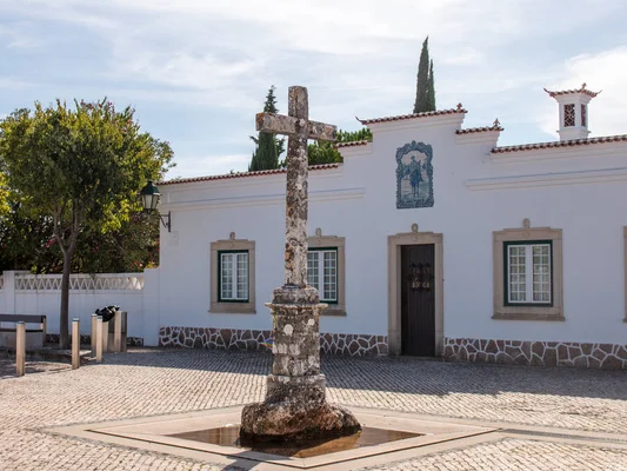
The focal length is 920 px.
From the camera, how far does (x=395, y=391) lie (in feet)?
39.5

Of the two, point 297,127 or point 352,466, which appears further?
point 297,127

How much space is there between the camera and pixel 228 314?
1909cm

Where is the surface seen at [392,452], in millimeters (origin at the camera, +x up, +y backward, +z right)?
(-1790, -7623, 650)

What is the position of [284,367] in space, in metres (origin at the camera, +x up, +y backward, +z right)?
(-1.24, -8.63, -0.27)

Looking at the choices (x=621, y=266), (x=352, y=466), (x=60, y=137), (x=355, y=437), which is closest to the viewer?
(x=352, y=466)

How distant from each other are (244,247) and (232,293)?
101 centimetres

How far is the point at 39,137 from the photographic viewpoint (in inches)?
685

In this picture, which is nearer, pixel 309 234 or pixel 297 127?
pixel 297 127

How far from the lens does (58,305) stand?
21.2 m

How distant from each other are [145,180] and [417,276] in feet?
19.3

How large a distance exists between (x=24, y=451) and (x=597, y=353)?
32.5ft

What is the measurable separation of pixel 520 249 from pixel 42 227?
11831 mm

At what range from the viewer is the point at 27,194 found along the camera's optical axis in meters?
17.9

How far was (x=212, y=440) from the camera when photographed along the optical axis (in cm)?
822

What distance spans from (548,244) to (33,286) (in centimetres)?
1232

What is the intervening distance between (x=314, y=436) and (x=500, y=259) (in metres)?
8.14

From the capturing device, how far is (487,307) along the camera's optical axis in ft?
52.1

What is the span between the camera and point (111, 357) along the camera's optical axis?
16.9m

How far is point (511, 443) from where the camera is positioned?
8.17m

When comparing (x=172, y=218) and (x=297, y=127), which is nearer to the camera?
(x=297, y=127)

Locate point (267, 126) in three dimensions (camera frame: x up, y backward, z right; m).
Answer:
(1.04, -8.80, -0.44)

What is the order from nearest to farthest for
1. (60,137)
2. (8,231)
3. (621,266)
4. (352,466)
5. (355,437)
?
1. (352,466)
2. (355,437)
3. (621,266)
4. (60,137)
5. (8,231)
